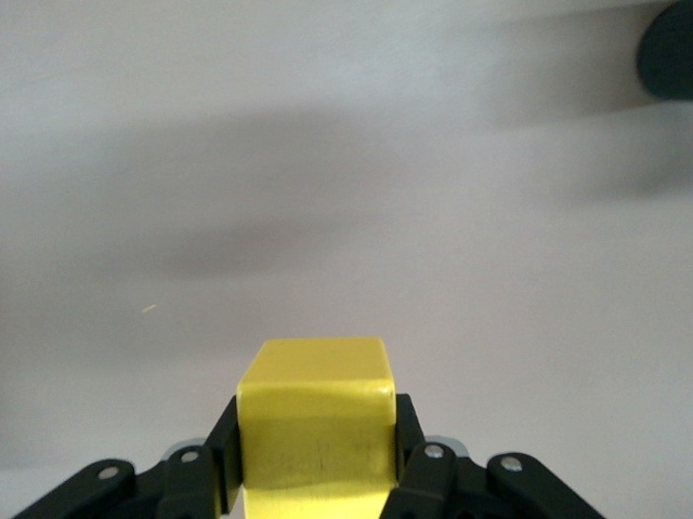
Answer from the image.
(1) How far is it from the spot at pixel (447, 146) over to the yellow block at (315, 416)? Reply in plain English.
Solution: From the spot at pixel (447, 146) to the yellow block at (315, 416) it is 38cm.
(2) Which lies at a shorter distance from the camera: the spot at pixel (447, 146) or the yellow block at (315, 416)? Reply in plain English.
Solution: In the depth comparison of the spot at pixel (447, 146) and the yellow block at (315, 416), the closer one is the yellow block at (315, 416).
(3) Estimate the distance from the camera to the spot at pixel (102, 328). Reply in plain English.
Solution: The depth at the spot at pixel (102, 328) is 52cm.
(4) I want to know how far the spot at pixel (102, 328) is from the spot at pixel (463, 273). Reply in plain English.
Solution: The Euclidean distance from the spot at pixel (102, 328) to the spot at pixel (463, 273) measures 46cm.
(5) How far apart are the spot at pixel (423, 367) and the spot at pixel (412, 21) in real space, point to point? Reply in plain English.
Solution: Measured in 3D, the distance from the spot at pixel (423, 367) to the spot at pixel (412, 21) is 41cm.
(6) the spot at pixel (407, 195) further from lens than the spot at pixel (423, 367)
Solution: no
